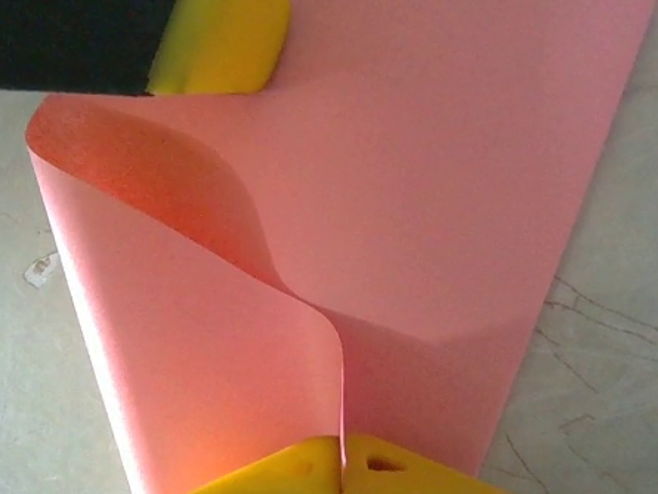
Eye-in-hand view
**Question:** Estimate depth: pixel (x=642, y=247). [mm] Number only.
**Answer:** 85

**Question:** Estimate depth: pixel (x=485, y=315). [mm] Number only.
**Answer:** 89

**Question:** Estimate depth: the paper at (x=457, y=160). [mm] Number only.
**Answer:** 92

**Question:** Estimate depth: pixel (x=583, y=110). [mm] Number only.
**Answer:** 87

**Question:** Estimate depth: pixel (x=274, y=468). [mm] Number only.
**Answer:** 79

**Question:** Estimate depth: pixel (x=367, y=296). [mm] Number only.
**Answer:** 95

